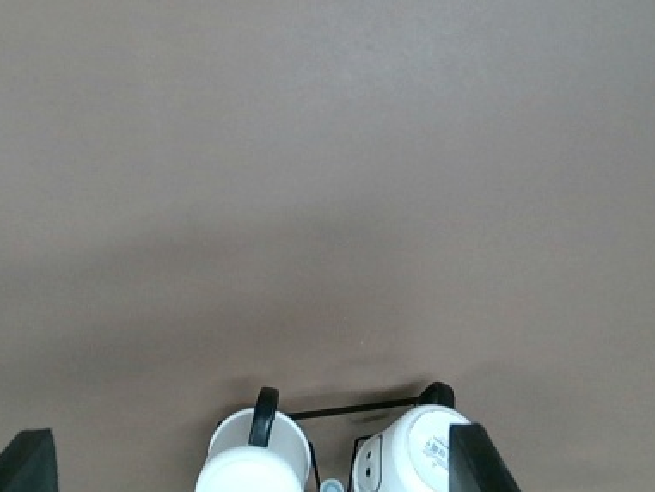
How far apart are pixel (195, 176) and pixel (575, 427) in real space, point to point? Report lengths in millimeters. No need to be exact. Digits only.
453
Distance of pixel (140, 358) from the lens? Report lengths in millimeters. No need to be exact. Digits only.
669
Camera-to-pixel (262, 83) range? Report lengths in millimeters. No need to be exact. Digits only.
617
What is the depth value of pixel (246, 233)? Report lengths in millimeters. No need to be exact. Digits only.
645
